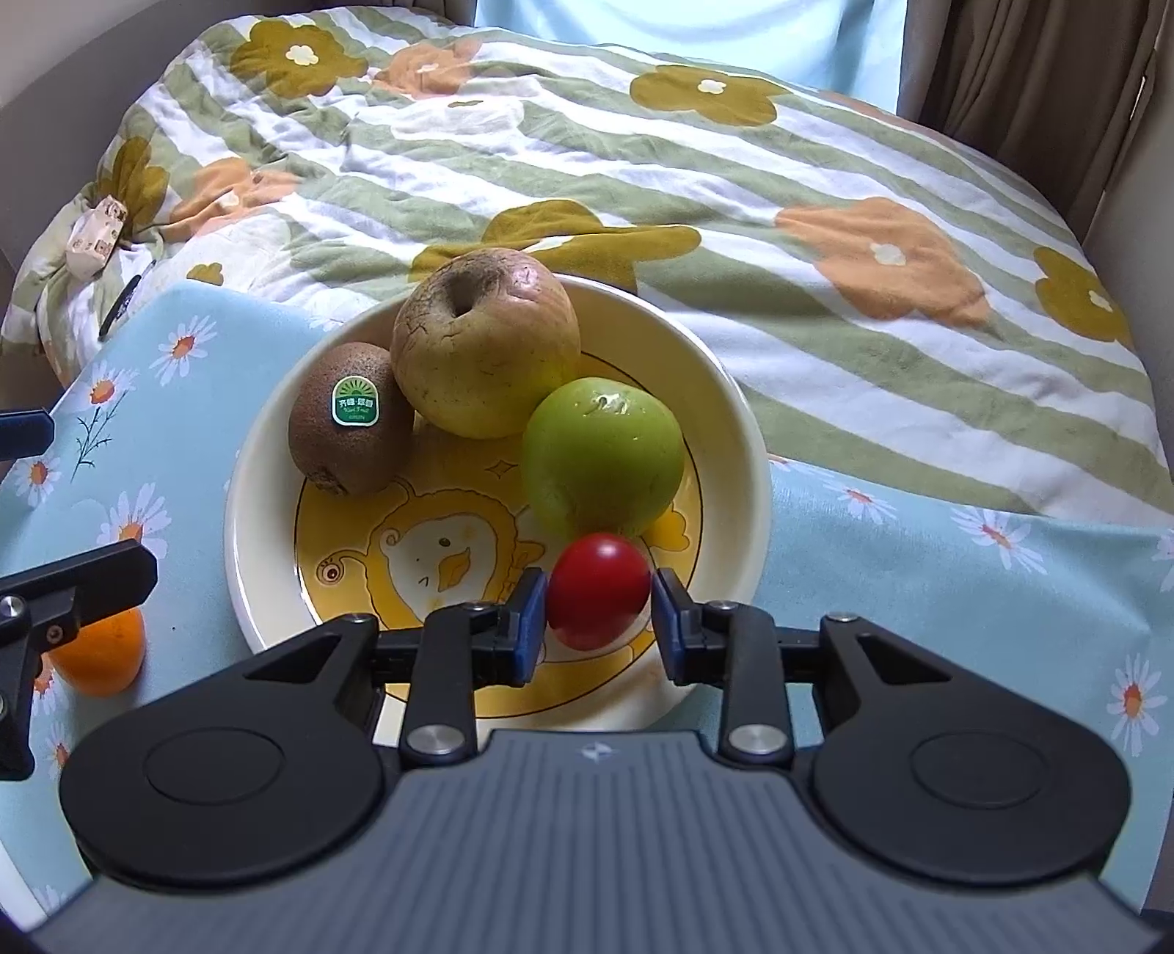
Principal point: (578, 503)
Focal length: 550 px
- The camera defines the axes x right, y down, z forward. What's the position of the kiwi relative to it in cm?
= (-9.0, -1.2, 18.4)
